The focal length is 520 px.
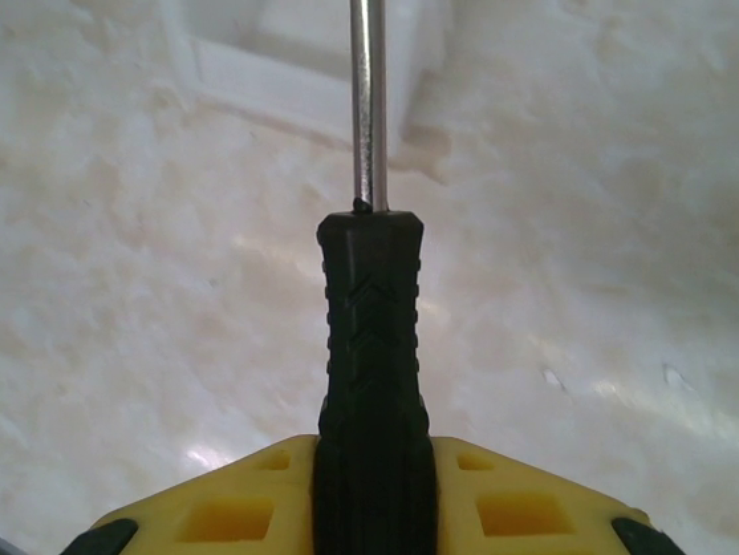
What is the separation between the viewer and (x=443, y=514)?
2.59 inches

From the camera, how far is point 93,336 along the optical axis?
0.952 feet

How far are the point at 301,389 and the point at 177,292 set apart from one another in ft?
0.286

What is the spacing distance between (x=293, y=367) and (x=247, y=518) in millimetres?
195

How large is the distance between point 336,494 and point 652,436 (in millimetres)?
207

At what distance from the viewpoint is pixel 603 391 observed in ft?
0.775

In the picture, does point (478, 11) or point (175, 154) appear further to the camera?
point (175, 154)

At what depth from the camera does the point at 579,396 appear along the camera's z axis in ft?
0.781

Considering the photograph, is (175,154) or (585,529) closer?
(585,529)

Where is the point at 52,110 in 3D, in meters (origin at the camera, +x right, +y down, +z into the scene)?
(-0.191, -0.100, 0.309)

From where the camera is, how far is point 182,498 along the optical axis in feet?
0.226

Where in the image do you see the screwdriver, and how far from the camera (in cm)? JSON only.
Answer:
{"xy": [369, 331], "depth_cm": 7.3}

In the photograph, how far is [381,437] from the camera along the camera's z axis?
0.074m

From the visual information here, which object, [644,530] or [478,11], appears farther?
[478,11]

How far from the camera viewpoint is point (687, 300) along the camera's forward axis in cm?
23.2

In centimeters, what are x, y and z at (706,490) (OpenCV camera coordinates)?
(14.5, 9.2, 22.5)

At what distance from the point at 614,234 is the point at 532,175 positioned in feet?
0.152

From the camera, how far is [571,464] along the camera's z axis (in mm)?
236
